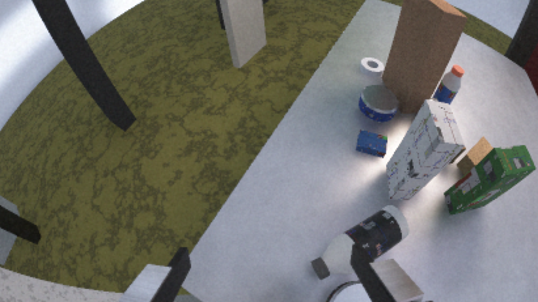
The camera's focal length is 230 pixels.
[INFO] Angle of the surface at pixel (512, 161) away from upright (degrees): 90
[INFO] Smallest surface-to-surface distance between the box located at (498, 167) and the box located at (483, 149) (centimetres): 1.5
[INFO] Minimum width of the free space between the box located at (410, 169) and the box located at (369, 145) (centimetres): 1.3
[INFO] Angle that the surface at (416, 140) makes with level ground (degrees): 90
